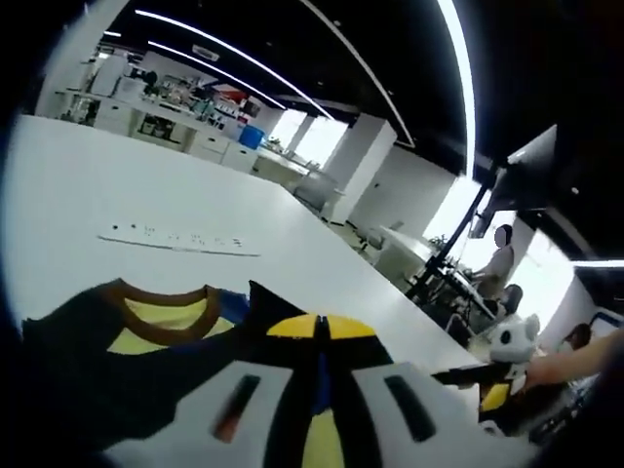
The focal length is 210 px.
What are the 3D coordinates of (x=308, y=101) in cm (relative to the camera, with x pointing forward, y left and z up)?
(506.3, 33.2, 364.6)

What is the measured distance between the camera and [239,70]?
4.28 metres

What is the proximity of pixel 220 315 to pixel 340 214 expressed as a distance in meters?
4.51

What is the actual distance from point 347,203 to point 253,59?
13.454 ft

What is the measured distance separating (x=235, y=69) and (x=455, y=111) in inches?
222.40

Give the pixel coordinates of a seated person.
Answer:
[499, 261]

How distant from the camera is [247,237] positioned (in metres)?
0.41

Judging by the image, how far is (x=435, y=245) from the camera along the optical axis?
323.0 cm

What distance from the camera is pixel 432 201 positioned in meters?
4.30

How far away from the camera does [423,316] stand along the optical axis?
1.726 ft

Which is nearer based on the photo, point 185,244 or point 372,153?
point 185,244

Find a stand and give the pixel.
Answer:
(457, 240)

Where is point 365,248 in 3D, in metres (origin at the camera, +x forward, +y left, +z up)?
(3.329, -0.739, -0.302)

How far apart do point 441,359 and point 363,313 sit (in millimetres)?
237

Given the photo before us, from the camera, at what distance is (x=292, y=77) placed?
13.141ft

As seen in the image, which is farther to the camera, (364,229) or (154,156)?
(364,229)

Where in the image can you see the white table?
(117,185)

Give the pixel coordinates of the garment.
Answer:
(146, 361)

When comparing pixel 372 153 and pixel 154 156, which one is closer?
pixel 154 156

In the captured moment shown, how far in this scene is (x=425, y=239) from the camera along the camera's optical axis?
168.56 inches

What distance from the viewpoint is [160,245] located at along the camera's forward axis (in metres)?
0.23
